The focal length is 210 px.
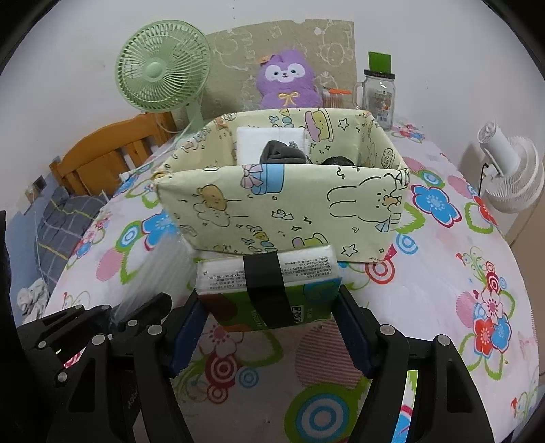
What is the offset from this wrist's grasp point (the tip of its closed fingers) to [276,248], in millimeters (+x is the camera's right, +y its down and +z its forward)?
(4, -24, 51)

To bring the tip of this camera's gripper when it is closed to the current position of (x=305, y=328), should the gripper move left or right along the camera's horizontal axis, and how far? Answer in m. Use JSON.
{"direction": "right", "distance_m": 0.026}

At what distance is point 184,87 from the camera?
0.321m

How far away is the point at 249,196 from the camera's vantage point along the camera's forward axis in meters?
0.138

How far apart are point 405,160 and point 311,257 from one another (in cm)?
32.3

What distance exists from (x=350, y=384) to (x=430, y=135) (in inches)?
28.26

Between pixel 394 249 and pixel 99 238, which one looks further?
pixel 99 238

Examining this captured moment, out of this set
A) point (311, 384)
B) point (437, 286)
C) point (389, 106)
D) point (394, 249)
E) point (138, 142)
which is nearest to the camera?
point (311, 384)

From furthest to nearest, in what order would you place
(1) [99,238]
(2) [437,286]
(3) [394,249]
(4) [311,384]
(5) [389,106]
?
(5) [389,106]
(1) [99,238]
(3) [394,249]
(2) [437,286]
(4) [311,384]

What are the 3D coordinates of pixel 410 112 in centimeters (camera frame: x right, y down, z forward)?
(41.6, -36.0, 44.4)

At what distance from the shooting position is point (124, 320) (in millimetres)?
101

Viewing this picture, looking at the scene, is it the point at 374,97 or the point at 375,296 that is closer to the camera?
the point at 375,296

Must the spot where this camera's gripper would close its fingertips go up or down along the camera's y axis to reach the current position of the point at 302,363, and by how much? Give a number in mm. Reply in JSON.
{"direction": "down", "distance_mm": 60}

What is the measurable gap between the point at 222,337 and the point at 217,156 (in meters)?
0.204

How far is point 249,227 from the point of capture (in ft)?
0.536

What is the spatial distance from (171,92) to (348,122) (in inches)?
13.50

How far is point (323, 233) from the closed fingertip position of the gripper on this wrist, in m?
0.058

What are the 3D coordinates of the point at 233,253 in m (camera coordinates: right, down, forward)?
(-0.037, 0.020, 0.207)

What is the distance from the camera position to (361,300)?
0.159m

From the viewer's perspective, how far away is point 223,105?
528mm

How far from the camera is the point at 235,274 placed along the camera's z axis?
0.334 feet

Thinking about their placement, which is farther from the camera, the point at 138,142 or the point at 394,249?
the point at 138,142

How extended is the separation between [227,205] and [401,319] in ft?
0.550

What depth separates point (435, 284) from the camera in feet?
0.494

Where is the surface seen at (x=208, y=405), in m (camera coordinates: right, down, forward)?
(-0.047, 0.131, 0.115)

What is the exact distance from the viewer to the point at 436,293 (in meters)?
0.145

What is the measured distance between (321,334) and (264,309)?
0.226 ft
